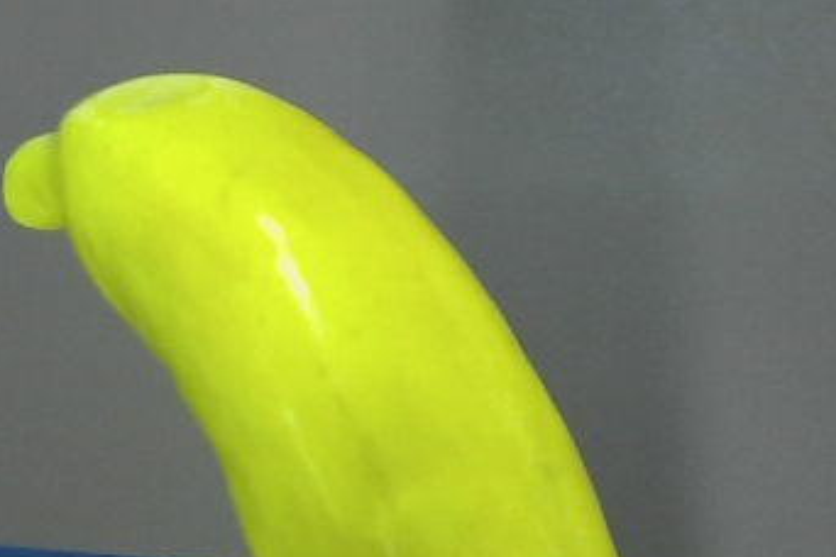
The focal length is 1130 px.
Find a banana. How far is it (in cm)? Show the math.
Location: (414, 497)
Opposite edges: (236, 509), (519, 345)
Apparent size = √((519 − 236)² + (509 − 345)²) = 327 px
Actual size ≈ 3.9 cm
Distance from the camera = focal length × actual size / apparent size = 1130 × 3.9 / 327 = 13.5 cm
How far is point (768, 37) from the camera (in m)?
0.444
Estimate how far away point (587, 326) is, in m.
0.443
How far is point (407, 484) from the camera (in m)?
0.125
